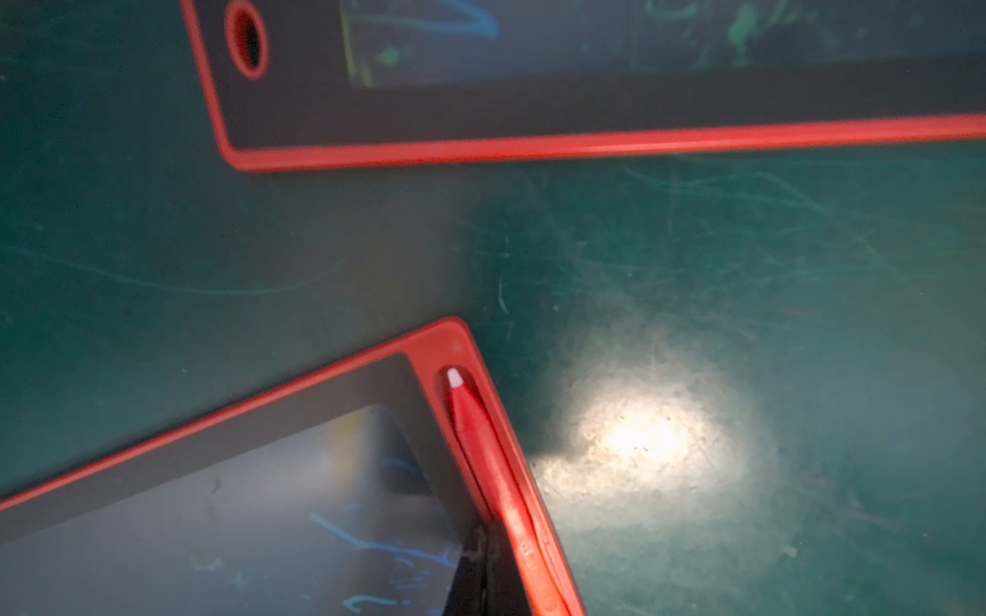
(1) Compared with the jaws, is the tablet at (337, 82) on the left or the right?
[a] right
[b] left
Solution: [b]
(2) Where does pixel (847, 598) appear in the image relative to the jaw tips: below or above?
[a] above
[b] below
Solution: [b]
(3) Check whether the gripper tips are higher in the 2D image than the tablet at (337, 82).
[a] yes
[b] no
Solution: [b]
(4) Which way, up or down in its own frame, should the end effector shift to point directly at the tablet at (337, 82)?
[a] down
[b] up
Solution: [b]
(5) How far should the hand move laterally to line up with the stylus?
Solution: left by 3 millimetres
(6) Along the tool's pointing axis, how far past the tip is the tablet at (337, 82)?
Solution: 17 millimetres
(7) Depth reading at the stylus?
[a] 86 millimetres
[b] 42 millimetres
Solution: [a]
